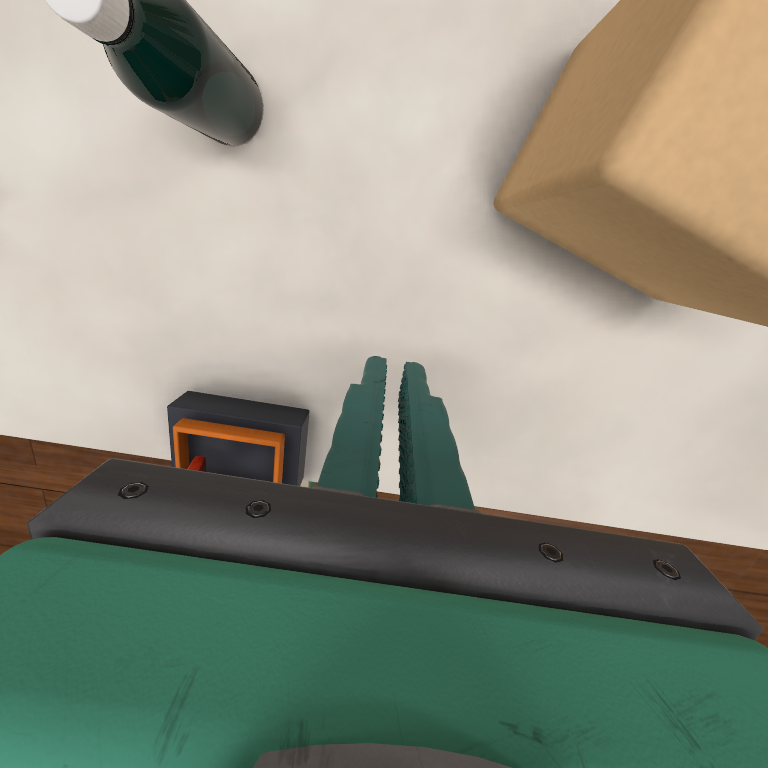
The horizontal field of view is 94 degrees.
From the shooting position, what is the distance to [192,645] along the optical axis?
1.80 inches

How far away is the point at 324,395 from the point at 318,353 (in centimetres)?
4.6

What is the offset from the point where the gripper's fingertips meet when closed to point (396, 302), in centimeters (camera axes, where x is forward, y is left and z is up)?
(12.7, -0.7, 7.3)

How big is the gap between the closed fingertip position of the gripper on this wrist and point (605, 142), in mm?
141

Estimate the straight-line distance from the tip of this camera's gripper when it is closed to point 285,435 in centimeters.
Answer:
18.2

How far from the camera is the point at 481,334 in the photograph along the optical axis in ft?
1.130

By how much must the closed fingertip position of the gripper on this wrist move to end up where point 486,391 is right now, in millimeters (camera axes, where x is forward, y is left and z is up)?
(159, -100, -11)

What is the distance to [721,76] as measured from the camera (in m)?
0.124

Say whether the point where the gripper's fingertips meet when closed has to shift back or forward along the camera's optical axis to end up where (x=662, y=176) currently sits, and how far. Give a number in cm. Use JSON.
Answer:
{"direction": "back", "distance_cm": 7.2}

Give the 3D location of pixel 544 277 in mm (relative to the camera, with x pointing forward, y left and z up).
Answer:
(323, -145, 96)

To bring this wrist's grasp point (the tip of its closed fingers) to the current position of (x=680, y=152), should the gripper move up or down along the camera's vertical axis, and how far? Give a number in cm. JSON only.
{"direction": "up", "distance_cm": 8.3}

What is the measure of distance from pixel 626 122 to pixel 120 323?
413 millimetres

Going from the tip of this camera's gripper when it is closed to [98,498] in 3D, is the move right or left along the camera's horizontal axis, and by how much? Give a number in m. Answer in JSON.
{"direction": "left", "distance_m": 0.058}

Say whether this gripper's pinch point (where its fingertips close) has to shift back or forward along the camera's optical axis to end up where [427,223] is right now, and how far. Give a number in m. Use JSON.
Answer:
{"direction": "forward", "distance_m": 0.100}

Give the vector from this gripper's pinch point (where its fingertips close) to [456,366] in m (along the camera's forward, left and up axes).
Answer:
(0.149, -0.067, 0.014)

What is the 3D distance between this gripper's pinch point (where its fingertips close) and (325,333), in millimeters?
160

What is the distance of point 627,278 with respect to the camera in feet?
0.963

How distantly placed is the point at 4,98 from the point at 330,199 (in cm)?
26.5

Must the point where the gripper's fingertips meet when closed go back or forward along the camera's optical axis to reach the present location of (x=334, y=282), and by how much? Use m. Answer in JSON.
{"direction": "forward", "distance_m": 0.122}

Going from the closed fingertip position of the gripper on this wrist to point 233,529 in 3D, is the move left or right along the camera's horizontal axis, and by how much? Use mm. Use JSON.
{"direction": "left", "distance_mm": 32}
